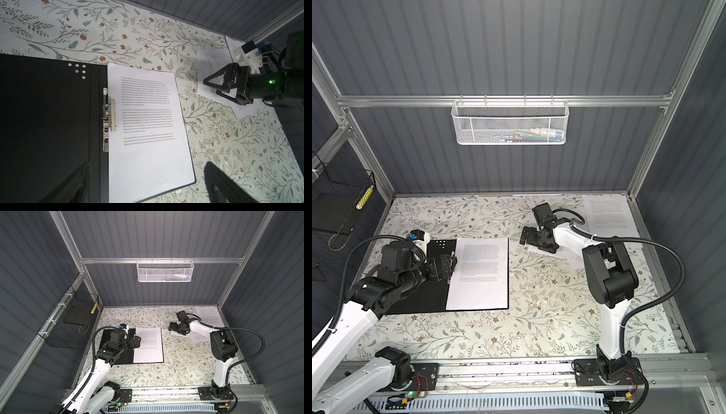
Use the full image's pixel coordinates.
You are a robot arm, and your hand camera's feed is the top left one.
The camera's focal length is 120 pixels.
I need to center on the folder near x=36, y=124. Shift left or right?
Left.

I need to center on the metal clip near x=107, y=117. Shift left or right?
Left.

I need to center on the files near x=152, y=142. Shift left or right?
Right.

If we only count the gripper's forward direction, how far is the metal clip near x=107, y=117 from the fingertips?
160 mm.

